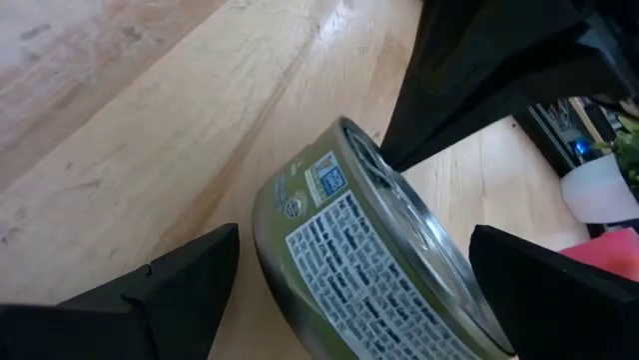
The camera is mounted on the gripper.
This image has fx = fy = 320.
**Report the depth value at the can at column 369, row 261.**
83 millimetres

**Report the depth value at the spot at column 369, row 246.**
83 millimetres

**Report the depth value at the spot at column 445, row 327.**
80 millimetres

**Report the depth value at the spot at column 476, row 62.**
92 millimetres

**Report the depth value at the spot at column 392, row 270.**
80 millimetres

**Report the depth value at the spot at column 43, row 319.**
41 millimetres

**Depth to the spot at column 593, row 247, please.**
275 millimetres

